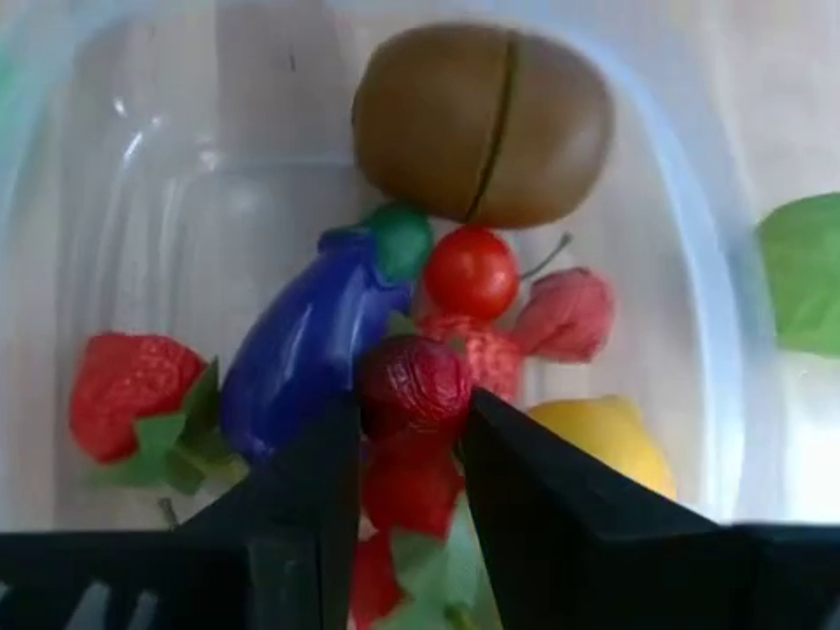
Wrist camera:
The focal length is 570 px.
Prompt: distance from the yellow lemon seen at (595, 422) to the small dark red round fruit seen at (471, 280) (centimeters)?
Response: 4.2 centimeters

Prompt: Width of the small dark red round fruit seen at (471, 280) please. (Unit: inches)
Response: 0.9 inches

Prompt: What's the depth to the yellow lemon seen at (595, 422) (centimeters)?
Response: 12.4 centimeters

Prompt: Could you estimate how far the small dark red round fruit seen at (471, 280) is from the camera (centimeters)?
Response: 13.4 centimeters

